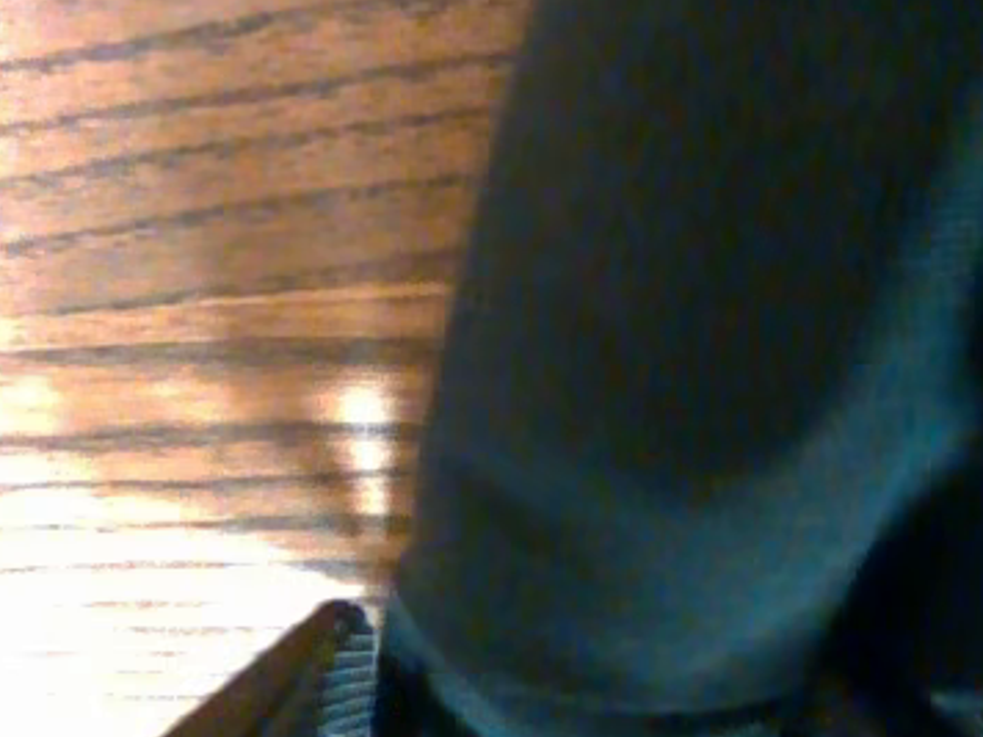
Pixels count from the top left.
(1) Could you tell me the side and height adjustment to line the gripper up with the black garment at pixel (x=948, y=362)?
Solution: Just 3.4cm to the right and 3.5cm up.
